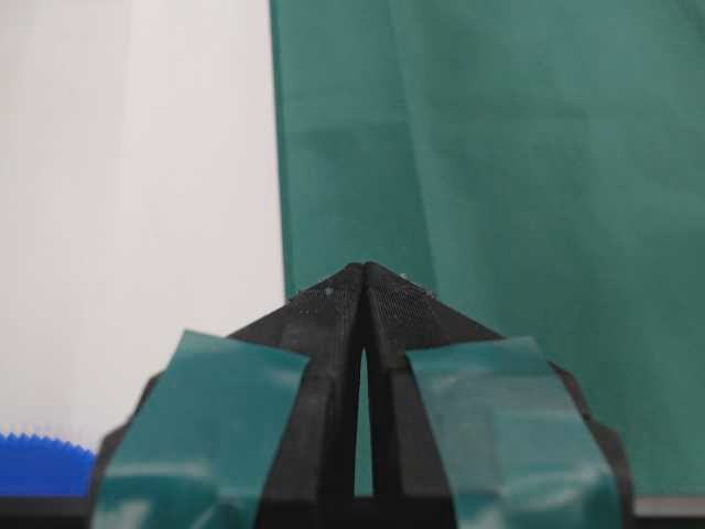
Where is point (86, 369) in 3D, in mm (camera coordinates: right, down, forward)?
(-102, 44, 282)

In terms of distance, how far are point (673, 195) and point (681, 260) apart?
40 mm

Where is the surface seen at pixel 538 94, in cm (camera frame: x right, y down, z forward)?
(10.9, -9.1, 38.3)

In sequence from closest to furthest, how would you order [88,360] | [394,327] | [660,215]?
[394,327]
[88,360]
[660,215]

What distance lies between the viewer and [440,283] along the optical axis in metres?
0.31

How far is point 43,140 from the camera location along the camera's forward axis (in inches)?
13.84

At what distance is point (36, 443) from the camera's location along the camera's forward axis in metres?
0.24

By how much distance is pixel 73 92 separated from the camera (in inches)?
14.63

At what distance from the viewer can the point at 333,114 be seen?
37.0 cm

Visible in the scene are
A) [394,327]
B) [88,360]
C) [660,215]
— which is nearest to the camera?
[394,327]

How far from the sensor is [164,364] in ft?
0.94

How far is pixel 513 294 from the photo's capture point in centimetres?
31.1

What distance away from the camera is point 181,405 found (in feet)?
0.24

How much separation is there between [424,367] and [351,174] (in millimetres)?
269

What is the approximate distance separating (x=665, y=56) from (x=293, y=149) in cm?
22.6

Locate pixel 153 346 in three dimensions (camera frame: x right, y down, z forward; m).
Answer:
(-0.077, 0.036, 0.290)

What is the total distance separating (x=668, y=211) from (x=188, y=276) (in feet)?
0.76

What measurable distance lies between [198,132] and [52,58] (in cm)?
10.1

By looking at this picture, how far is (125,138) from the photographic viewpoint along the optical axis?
355 mm

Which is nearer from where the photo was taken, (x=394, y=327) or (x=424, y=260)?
(x=394, y=327)

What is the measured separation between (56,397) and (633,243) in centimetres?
26.3

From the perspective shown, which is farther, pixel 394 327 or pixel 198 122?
pixel 198 122
